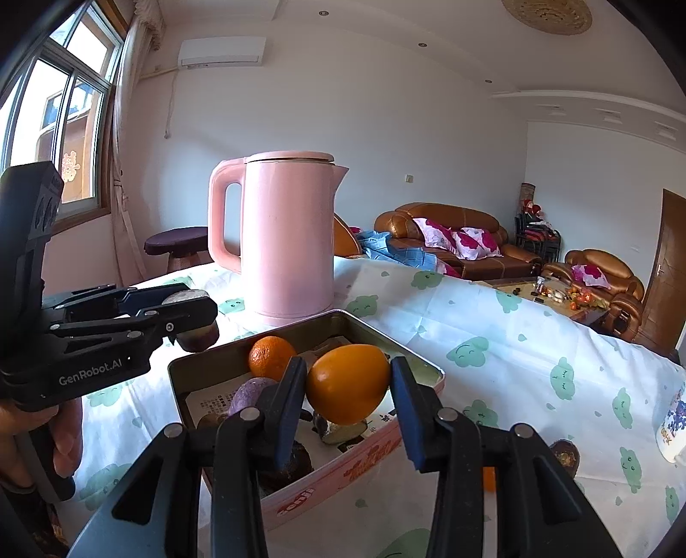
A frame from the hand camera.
> how about pixel (315, 273), is it farther than 0.4 m from the camera
Nope
> How far from the camera would you say pixel (528, 159) is? Answer in meters. Tell me briefly.
Somewhere near 3.29 m.
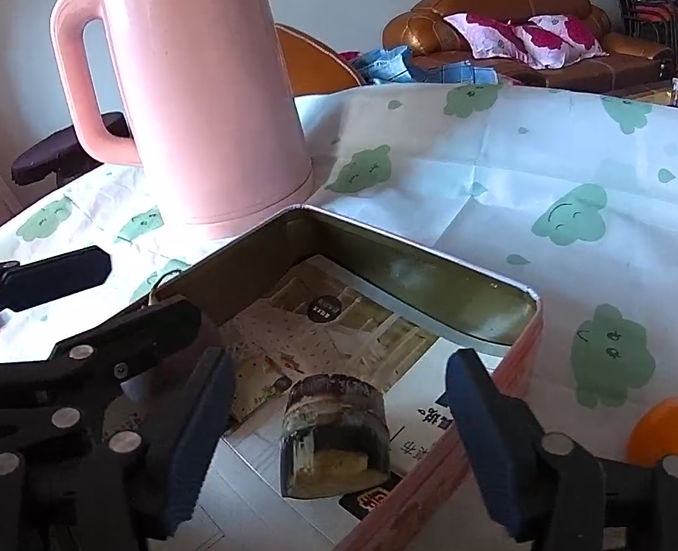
> how about pixel (371, 3), is it farther than 3.4 m from the camera
Nope
> How far from the camera would you say pixel (142, 259) is? Answer in meters. Tell me briefly.
Somewhere near 0.31 m.
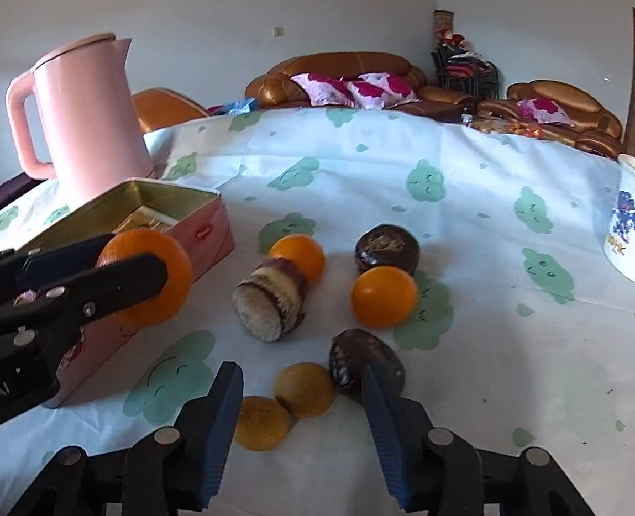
> how about pixel (305, 20), is it farther than 2 m from the camera
Yep
> How far from the camera would you say pixel (472, 66) is? Answer in meters. Tell me briefly.
Somewhere near 3.10 m.
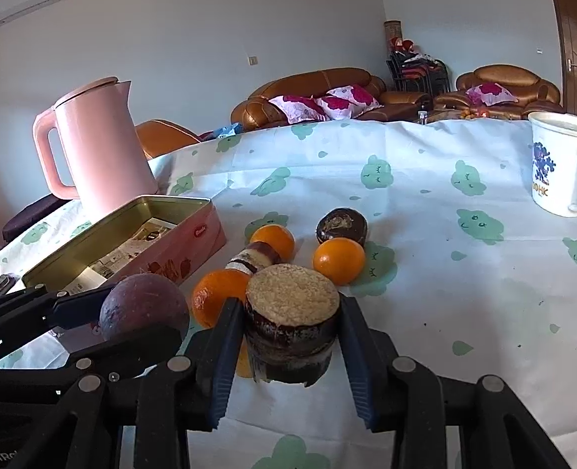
> how about pixel (262, 435), is it farther than 0.1 m from the camera
Yep
> How far from the camera would you say pixel (367, 7) is? Answer in meters. Tell me briefly.
Somewhere near 3.37 m.
